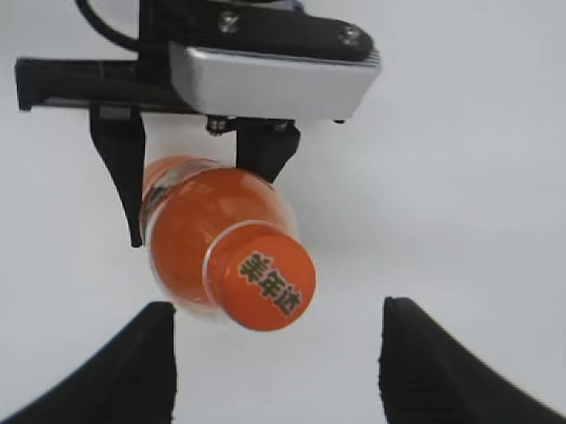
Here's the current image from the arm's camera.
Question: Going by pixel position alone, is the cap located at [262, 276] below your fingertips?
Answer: no

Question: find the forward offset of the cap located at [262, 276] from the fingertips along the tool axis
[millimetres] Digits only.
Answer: 30

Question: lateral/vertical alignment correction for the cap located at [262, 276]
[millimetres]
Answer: left 5, up 1

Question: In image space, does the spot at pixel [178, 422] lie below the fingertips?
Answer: yes

